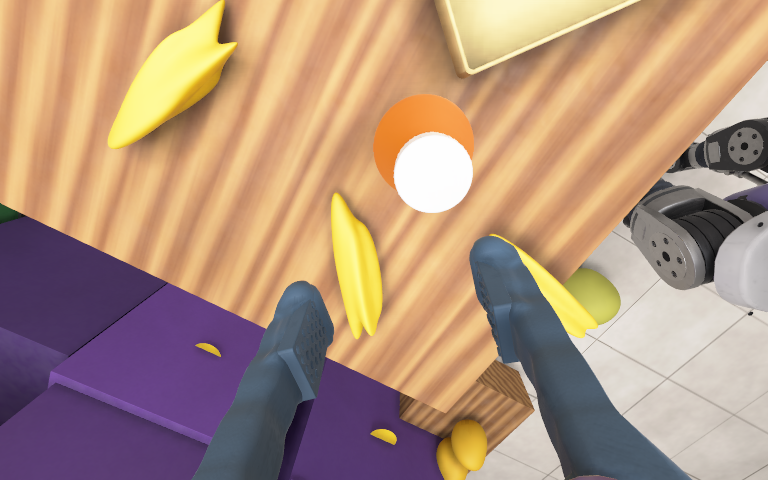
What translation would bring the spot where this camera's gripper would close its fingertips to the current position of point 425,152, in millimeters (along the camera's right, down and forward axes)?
(12, -58, 3)

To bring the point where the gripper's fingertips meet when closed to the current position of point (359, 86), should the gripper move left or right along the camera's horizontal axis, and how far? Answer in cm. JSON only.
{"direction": "left", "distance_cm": 3.3}

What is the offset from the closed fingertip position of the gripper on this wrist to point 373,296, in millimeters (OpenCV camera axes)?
(-20, 54, 304)

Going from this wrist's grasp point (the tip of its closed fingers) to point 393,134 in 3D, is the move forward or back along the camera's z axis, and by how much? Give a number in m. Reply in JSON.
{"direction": "forward", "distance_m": 0.062}

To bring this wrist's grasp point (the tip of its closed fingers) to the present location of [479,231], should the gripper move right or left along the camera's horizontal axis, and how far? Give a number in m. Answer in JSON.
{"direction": "right", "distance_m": 0.117}

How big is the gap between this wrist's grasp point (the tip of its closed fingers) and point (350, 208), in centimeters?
29.8

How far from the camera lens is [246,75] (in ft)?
1.214

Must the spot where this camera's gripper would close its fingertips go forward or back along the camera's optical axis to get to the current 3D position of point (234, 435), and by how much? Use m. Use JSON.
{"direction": "back", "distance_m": 0.056}

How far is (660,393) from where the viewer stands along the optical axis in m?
1.566

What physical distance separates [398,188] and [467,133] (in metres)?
0.090

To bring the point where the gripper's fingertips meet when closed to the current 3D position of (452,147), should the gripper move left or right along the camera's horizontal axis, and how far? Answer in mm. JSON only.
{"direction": "right", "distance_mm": 23}

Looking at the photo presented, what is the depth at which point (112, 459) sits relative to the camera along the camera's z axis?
0.862 meters

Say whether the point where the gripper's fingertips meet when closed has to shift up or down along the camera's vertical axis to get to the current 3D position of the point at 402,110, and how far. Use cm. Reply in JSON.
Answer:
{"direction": "up", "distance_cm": 10.2}

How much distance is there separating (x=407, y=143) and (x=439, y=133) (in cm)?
1.6

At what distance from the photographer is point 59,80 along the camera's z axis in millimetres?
385

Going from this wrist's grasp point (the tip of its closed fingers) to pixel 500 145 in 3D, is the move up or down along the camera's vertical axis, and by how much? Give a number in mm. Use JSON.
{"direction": "up", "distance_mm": 131}

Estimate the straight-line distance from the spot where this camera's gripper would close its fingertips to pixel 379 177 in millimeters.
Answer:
288

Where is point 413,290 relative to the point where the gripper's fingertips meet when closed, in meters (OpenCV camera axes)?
(0.036, 0.050, 0.328)

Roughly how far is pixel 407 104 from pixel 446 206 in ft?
0.308

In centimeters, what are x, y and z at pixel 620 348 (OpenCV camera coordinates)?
(106.7, 49.0, 148.4)
